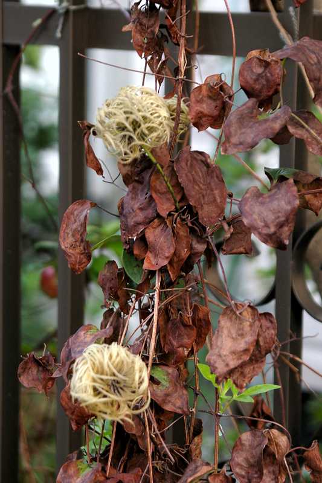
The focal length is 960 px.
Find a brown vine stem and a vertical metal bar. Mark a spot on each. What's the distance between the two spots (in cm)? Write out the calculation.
Brown vine stem: at (18, 113), depth ≈ 79.8 cm
Vertical metal bar: at (70, 192), depth ≈ 75.9 cm
Offset in the image plane ≈ 8.2 cm
Depth offset = 79.8 - 75.9 = 3.9 cm
Distance = √(offset in the image plane² + depth offset²) = √(8.2² + 3.9²) = 9.1 cm
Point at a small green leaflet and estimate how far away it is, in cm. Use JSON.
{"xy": [260, 389], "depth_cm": 58.7}
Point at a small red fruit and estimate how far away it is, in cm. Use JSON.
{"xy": [49, 281], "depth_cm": 101.3}
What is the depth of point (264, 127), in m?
0.530
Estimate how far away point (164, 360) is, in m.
0.578
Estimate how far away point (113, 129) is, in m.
0.536
